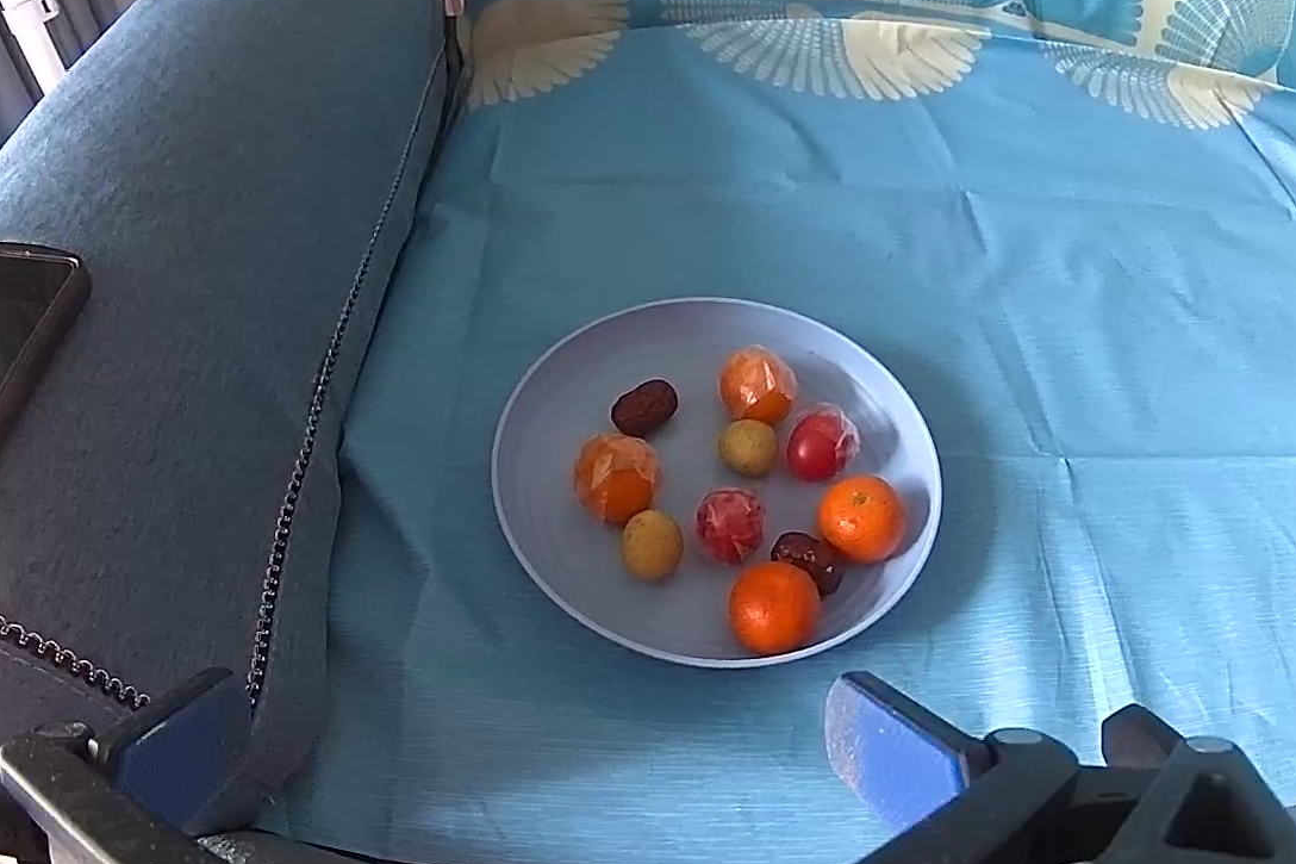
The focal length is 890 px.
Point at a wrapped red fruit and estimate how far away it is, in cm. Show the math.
Pixel: (731, 527)
Endpoints: (729, 488), (729, 565)
Apparent span = 565 - 488 = 77 px
Actual span ~ 3.2 cm
Distance = focal length * actual span / apparent span = 890 * 3.2 / 77 = 37.0 cm
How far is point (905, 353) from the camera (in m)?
0.445
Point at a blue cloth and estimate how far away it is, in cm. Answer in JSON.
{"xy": [1107, 286], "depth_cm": 45.9}
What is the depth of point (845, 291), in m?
0.475
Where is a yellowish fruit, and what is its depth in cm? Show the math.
Pixel: (652, 544)
Endpoints: (652, 510), (652, 583)
Apparent span = 583 - 510 = 73 px
Actual span ~ 3.0 cm
Distance = focal length * actual span / apparent span = 890 * 3.0 / 73 = 36.6 cm
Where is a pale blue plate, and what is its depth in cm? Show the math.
Pixel: (559, 396)
Endpoints: (491, 483), (941, 483)
Apparent span = 941 - 491 = 450 px
Actual span ~ 20.0 cm
Distance = focal length * actual span / apparent span = 890 * 20.0 / 450 = 39.6 cm
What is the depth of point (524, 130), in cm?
59.5
